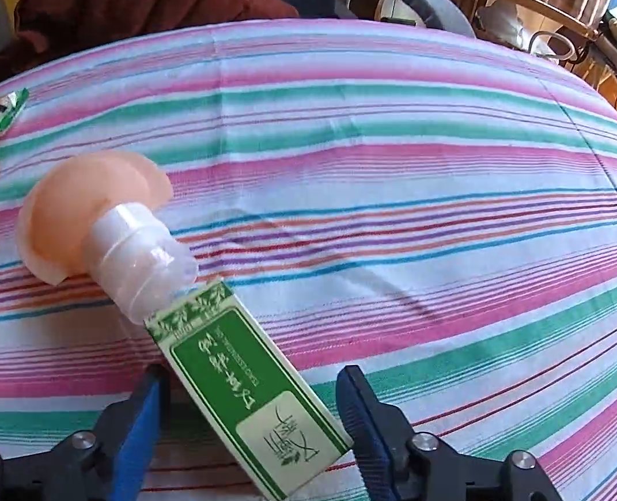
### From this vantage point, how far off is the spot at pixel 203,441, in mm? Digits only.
111

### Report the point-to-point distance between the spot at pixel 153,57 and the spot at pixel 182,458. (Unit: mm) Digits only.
271

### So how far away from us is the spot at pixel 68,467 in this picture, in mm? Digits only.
53

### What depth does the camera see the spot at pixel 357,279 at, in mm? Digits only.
152

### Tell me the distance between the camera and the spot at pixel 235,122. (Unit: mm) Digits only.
194

